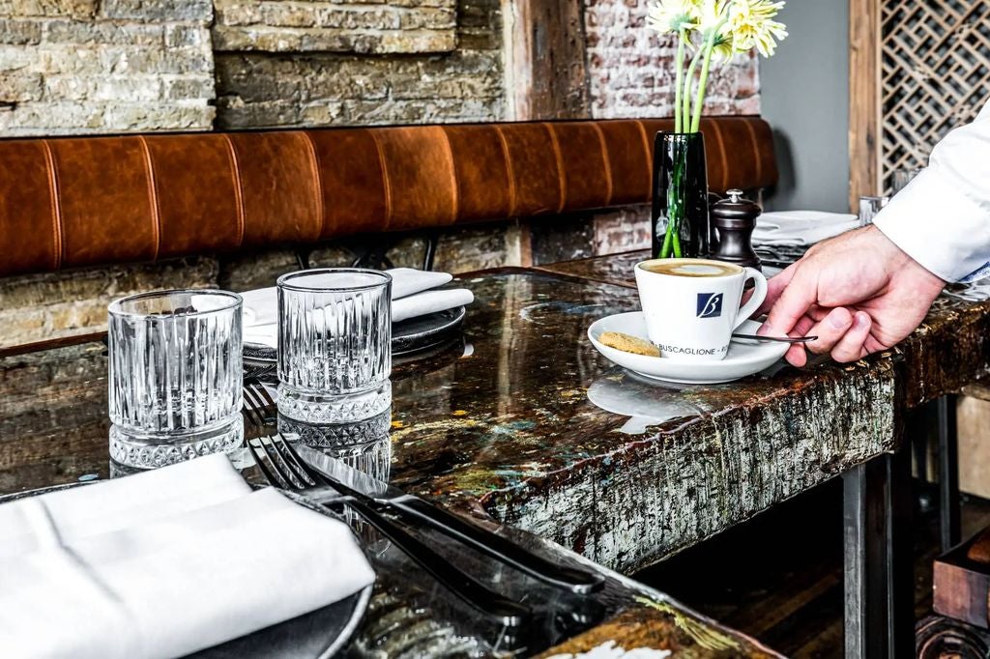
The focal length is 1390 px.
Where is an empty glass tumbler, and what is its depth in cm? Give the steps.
Location: (173, 376)
Edge pixels: (163, 465), (186, 291)
Size in pixels = √((186 − 163)² + (465 − 291)²) = 176 px
Physical size ≈ 10.6 cm
Depth = focal length × physical size ÷ size in pixels = 1390 × 10.6 ÷ 176 = 83.7 cm
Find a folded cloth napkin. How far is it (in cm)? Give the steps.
Location: (403, 301)
Edge pixels: (245, 318), (468, 290)
Size in pixels = √((468 − 245)² + (318 − 290)²) = 225 px
Physical size ≈ 18.7 cm
Depth = focal length × physical size ÷ size in pixels = 1390 × 18.7 ÷ 225 = 115.5 cm
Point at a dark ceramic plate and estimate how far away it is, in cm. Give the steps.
Location: (400, 334)
Edge pixels: (246, 357), (463, 323)
Size in pixels = √((463 − 246)² + (357 − 323)²) = 220 px
Physical size ≈ 17.6 cm
Depth = focal length × physical size ÷ size in pixels = 1390 × 17.6 ÷ 220 = 111.2 cm
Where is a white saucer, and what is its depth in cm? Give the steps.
Location: (684, 369)
Edge pixels: (588, 337), (780, 358)
Size in pixels = √((780 − 588)² + (358 − 337)²) = 193 px
Physical size ≈ 13.4 cm
Depth = focal length × physical size ÷ size in pixels = 1390 × 13.4 ÷ 193 = 96.5 cm
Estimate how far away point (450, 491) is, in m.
0.800
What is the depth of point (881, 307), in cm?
107.6
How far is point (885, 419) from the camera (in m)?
1.039
